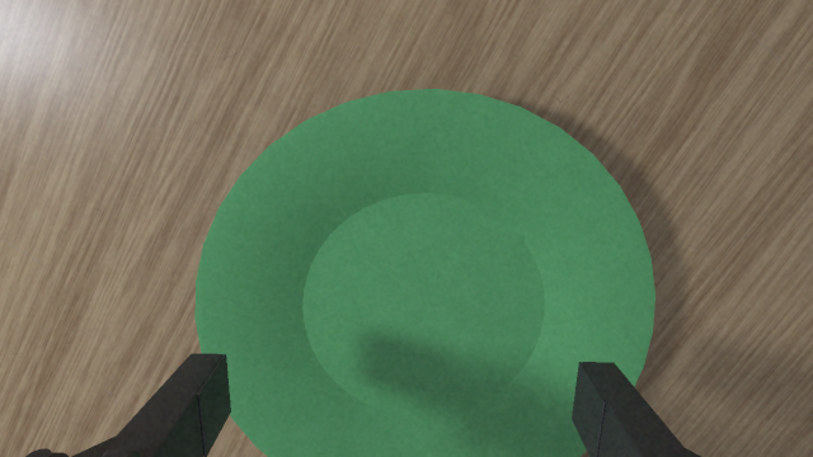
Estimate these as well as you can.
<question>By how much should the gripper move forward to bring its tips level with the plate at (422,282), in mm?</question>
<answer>Roughly 43 millimetres</answer>
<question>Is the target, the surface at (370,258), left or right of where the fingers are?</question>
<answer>Left</answer>
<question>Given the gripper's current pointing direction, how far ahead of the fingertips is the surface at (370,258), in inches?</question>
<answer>Roughly 1.7 inches</answer>
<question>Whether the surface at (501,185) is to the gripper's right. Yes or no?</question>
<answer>Yes</answer>
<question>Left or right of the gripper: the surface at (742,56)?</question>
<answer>Right</answer>
